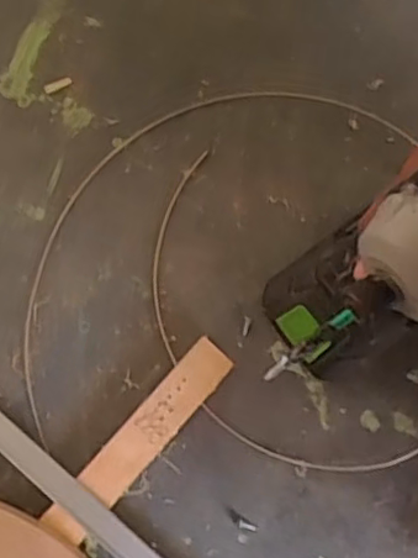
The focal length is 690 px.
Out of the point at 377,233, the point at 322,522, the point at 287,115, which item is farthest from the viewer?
the point at 287,115

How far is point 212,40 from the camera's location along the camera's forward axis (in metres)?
0.551

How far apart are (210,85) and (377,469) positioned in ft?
0.990

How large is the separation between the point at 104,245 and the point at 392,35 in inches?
11.57

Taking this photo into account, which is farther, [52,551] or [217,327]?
[217,327]

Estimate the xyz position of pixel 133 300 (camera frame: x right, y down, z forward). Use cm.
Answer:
(-5.5, 1.5, 50.7)

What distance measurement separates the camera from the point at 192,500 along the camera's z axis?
1.594ft

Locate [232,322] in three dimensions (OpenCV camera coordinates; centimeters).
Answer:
(1.6, 3.0, 51.0)

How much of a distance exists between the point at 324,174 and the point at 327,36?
12.1cm

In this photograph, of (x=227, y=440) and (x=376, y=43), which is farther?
(x=376, y=43)

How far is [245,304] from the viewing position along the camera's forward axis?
1.680ft

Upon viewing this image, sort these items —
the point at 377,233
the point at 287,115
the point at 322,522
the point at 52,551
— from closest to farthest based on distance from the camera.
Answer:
the point at 377,233
the point at 52,551
the point at 322,522
the point at 287,115

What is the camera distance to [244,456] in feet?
1.620

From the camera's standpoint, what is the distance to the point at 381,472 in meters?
0.495

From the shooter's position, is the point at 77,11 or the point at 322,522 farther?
the point at 77,11

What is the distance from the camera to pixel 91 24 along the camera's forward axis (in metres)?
0.544

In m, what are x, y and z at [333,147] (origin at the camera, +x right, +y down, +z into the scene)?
(0.098, -0.103, 0.543)

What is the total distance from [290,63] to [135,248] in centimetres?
20.0

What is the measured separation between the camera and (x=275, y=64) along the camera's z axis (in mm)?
553

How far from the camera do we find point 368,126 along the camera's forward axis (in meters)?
0.544

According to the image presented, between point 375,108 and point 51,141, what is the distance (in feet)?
0.845

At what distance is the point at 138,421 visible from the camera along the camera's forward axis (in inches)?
18.62

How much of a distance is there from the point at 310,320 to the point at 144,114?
0.674 ft
